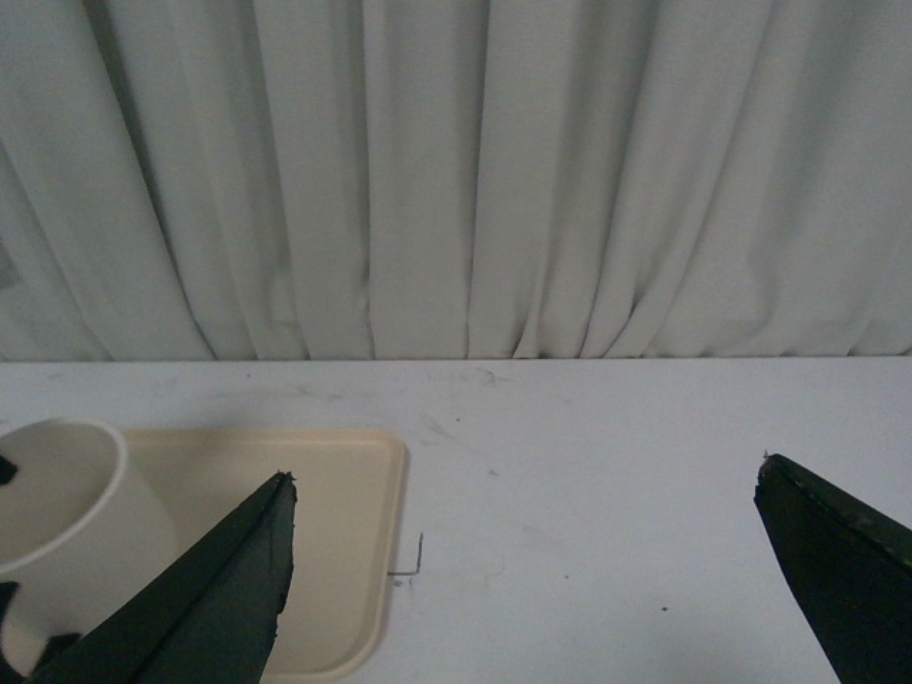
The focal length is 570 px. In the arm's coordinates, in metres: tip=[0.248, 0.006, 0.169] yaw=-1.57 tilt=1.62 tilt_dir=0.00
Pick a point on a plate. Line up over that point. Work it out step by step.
Plate: at (344, 513)
Where the gripper would land: below the picture
Error right in the picture ≈ -0.100 m
Error up in the picture ≈ 0.251 m
Picture right, in the arm's axes = (cos(yaw), sin(yaw)) = (cos(-1.57), sin(-1.57)) = (0.001, -1.000)
Picture up, in the arm's axes = (-sin(yaw), cos(yaw)) = (1.000, 0.001)
Move = error right × picture right + error up × picture up = -0.100 × (0.001, -1.000) + 0.251 × (1.000, 0.001) = (0.251, 0.100) m
Goal = tip + move = (0.248, 0.006) + (0.251, 0.100) = (0.499, 0.106) m
Length of the move = √(0.251² + 0.100²) = 0.270 m
Lined up to begin with (within 0.02 m)? 0.270 ≥ 0.02, so no
